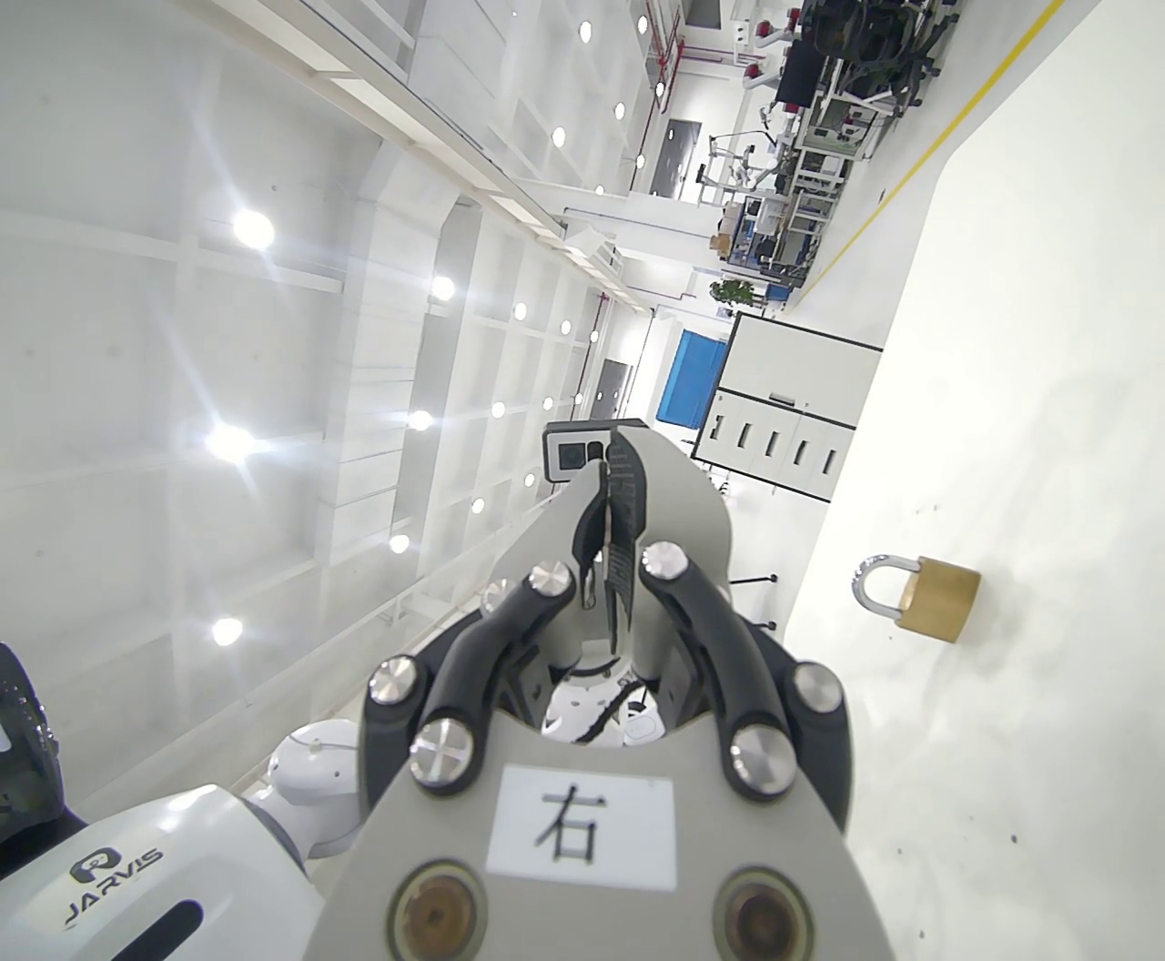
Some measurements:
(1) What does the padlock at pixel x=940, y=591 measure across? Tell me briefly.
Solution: Around 1.7in, I'd say.
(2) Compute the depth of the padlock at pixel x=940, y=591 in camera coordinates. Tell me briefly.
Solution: Roughly 9.3in from the viewpoint.
